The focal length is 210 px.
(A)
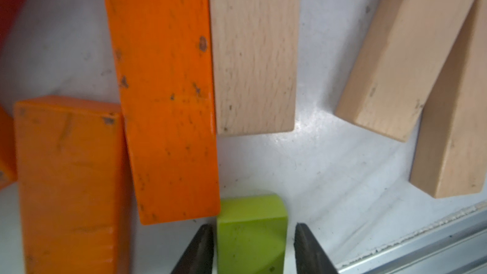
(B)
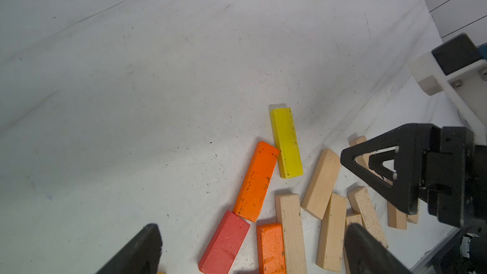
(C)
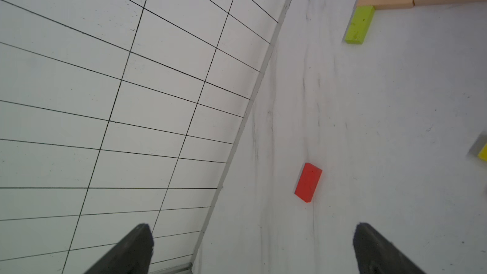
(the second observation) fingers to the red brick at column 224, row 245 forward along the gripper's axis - 79 mm
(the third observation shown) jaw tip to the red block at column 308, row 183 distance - 298 mm
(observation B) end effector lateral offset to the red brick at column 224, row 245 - 26 mm left
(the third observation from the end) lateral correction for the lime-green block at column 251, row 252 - 1 mm right
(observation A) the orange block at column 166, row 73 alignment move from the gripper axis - 25 mm left and 71 mm up
